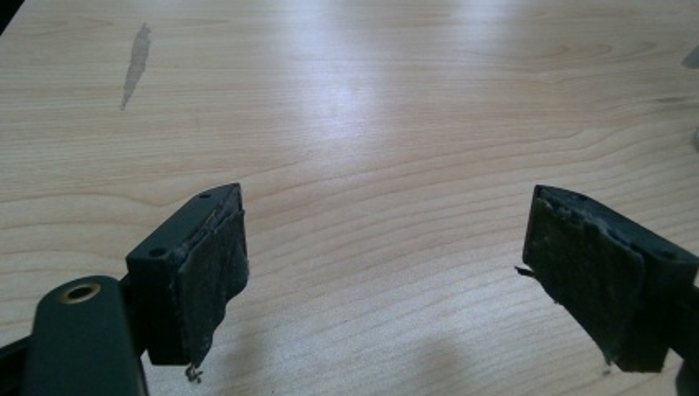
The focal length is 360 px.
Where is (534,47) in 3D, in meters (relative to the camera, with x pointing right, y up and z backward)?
(0.141, 0.115, -0.270)

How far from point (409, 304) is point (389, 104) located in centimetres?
11.6

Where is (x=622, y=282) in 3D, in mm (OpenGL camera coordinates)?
(51, -16, -67)

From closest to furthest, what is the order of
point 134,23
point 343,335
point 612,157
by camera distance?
point 343,335, point 612,157, point 134,23

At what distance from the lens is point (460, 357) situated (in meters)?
0.114

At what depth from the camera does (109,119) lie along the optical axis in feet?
0.546

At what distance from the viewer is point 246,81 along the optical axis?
0.651 feet

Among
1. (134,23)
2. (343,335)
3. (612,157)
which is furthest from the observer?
(134,23)

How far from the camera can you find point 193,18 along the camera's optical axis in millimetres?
237

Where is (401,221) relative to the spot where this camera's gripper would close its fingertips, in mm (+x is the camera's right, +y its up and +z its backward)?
(12, -2, -34)

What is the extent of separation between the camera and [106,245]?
0.125 m

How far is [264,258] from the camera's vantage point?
5.09 inches

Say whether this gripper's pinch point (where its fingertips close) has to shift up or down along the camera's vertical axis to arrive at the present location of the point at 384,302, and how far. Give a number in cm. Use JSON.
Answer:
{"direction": "down", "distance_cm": 2.9}

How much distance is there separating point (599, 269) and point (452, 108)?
14.8 cm

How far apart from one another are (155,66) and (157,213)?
10.6cm

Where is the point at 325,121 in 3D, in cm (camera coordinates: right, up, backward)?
(-1.2, 3.9, -18.4)

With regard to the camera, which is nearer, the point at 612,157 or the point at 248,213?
the point at 248,213

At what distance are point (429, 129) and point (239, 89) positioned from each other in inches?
4.08

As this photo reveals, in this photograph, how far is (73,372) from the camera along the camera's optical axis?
0.046 metres

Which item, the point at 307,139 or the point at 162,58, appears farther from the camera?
the point at 162,58

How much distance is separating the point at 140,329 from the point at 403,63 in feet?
0.694

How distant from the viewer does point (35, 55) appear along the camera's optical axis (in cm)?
19.1

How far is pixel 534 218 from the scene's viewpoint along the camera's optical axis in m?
0.091

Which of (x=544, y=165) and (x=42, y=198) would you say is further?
(x=544, y=165)

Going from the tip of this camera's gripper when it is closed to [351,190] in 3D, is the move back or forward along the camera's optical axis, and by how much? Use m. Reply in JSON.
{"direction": "forward", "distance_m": 0.042}

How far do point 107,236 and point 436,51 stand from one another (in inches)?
8.71

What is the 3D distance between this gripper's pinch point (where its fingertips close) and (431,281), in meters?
0.035
